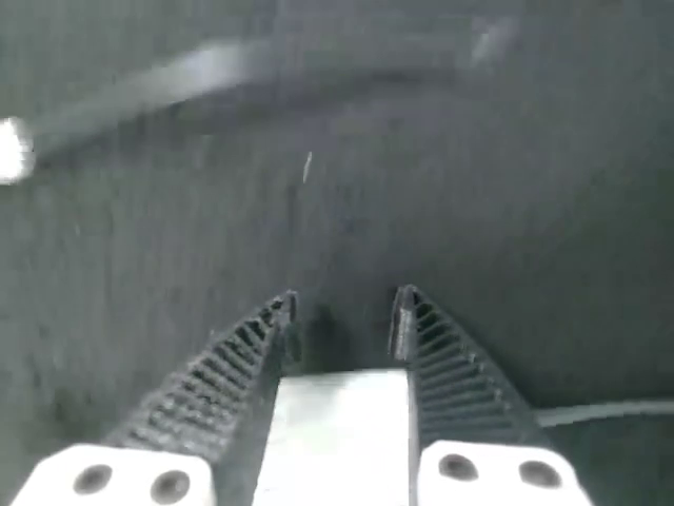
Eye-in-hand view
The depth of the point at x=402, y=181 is 4.9 inches.
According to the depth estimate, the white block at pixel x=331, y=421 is 5.3 inches from the camera.
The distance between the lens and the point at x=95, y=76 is 5.7 inches.
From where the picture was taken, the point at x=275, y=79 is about 5.2 inches away.
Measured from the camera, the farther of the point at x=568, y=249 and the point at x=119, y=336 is the point at x=119, y=336.
